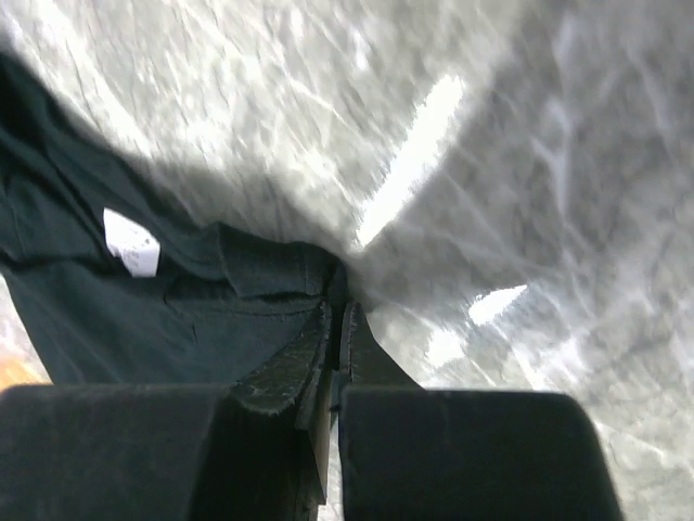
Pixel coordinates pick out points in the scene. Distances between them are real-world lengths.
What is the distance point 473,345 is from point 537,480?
0.11 meters

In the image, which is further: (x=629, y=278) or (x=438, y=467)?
(x=629, y=278)

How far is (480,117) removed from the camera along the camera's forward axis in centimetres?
9.8

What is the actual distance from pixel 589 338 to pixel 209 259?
0.14 m

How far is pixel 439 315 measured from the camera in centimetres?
13.8

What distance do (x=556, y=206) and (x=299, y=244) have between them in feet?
0.27

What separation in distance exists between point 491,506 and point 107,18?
0.534 feet

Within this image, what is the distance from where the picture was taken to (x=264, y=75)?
0.12 meters

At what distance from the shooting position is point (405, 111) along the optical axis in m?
0.10

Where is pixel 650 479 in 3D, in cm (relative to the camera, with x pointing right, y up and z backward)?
(9.6, -7.2, -13.7)

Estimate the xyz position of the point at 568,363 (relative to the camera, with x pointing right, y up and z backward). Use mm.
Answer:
(63, -31, -126)

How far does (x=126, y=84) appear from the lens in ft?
0.47

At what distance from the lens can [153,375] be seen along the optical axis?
9.98 inches

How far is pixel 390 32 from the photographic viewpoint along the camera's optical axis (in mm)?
96

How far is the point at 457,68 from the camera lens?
9.5cm

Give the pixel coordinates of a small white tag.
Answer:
(132,241)

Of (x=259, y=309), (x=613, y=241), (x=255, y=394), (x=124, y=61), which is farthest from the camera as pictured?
(x=259, y=309)

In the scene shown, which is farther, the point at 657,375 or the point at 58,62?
the point at 58,62
